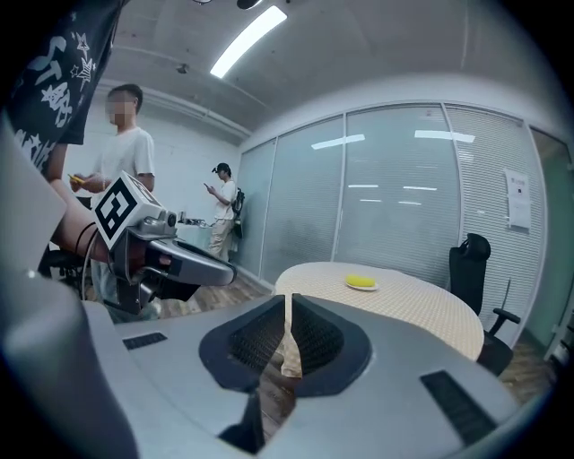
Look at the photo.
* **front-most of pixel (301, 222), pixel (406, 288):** Pixel (406, 288).
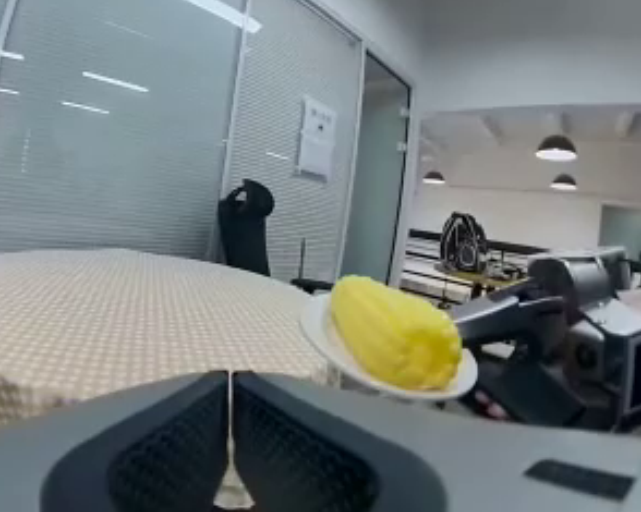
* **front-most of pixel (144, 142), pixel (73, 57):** Pixel (73, 57).
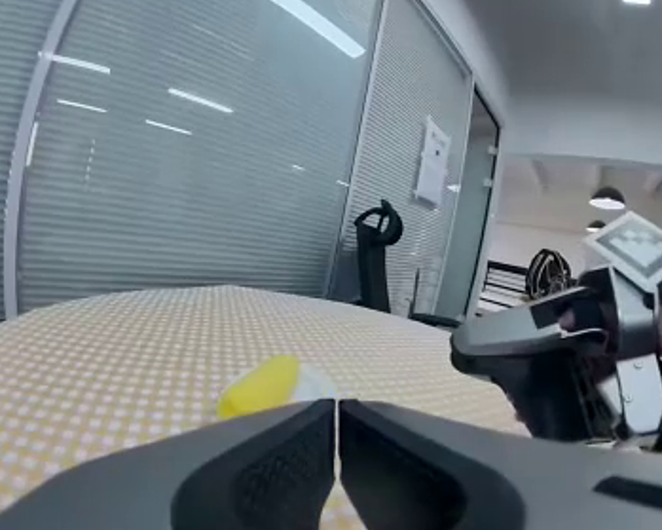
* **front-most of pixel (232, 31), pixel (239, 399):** Pixel (239, 399).
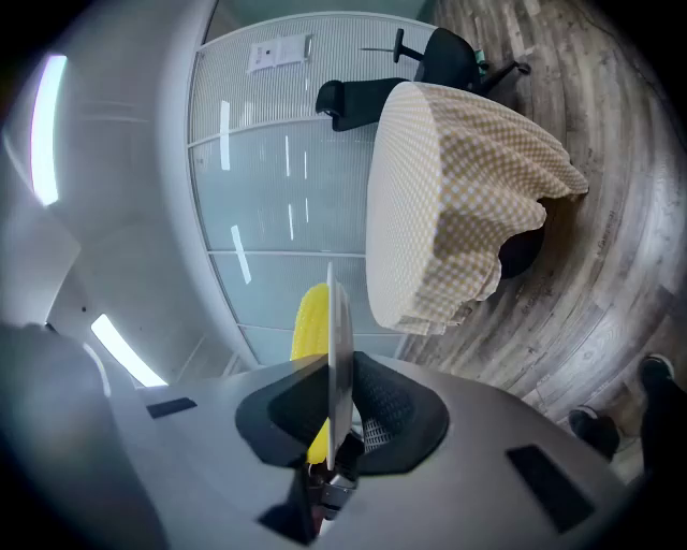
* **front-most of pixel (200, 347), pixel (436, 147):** Pixel (436, 147).
